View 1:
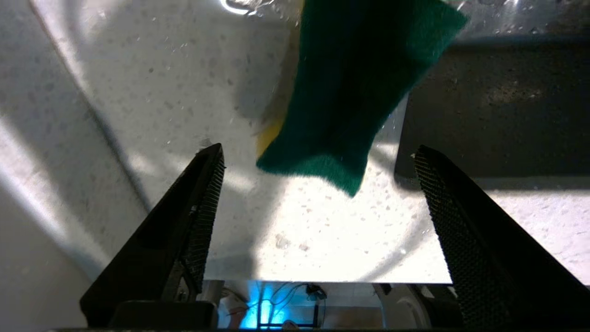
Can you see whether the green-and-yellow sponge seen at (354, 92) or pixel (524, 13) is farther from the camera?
pixel (524, 13)
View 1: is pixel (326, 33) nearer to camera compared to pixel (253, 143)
yes
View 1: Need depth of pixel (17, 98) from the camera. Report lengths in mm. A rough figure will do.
118mm
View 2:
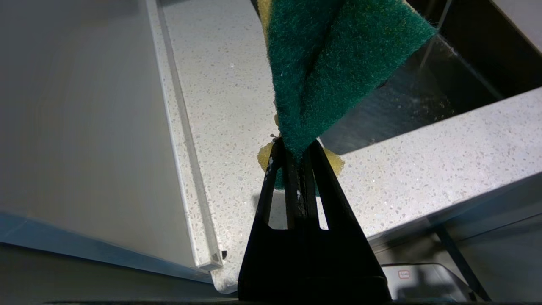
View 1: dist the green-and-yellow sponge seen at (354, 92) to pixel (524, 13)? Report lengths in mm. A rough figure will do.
294mm
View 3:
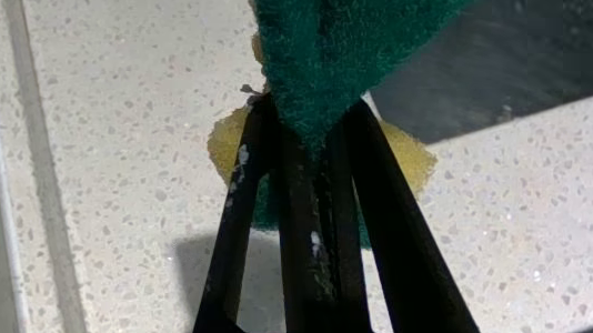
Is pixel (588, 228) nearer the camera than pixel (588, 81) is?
yes
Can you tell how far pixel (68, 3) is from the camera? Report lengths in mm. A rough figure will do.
362mm
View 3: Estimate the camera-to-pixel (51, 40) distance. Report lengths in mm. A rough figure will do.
354mm
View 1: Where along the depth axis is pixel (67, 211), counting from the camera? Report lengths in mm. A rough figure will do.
143mm
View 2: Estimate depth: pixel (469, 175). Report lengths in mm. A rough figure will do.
312mm
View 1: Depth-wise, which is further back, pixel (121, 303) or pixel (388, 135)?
pixel (388, 135)
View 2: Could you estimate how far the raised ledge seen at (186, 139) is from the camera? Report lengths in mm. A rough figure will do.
314mm
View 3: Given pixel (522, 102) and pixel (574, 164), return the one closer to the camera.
pixel (574, 164)
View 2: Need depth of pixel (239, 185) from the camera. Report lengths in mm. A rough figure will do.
325mm
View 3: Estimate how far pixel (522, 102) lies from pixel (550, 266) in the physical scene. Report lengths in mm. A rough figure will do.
307mm
